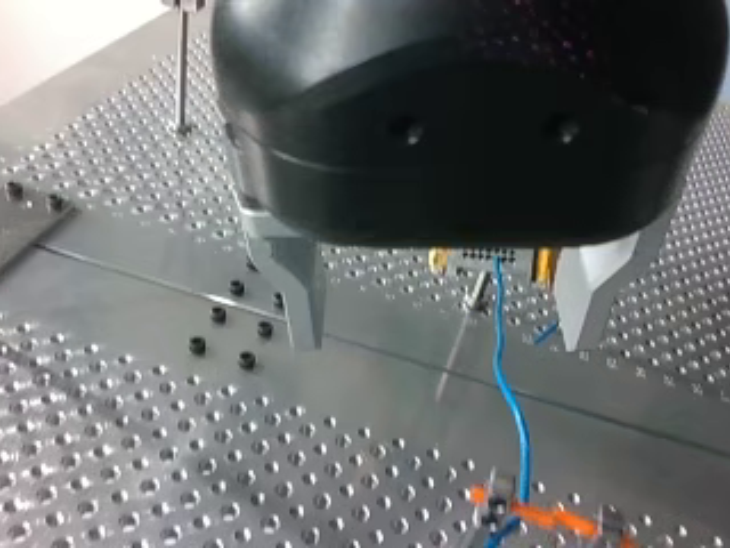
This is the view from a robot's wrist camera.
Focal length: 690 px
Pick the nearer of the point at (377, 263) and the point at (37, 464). The point at (37, 464), it seems.
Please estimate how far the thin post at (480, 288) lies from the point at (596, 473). The distance is about 152 mm.
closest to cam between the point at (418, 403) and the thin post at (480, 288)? The point at (418, 403) is nearer the lens.
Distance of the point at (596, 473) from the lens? Close to 393 mm.
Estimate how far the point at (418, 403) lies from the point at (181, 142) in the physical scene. About 325 mm, straight-line.
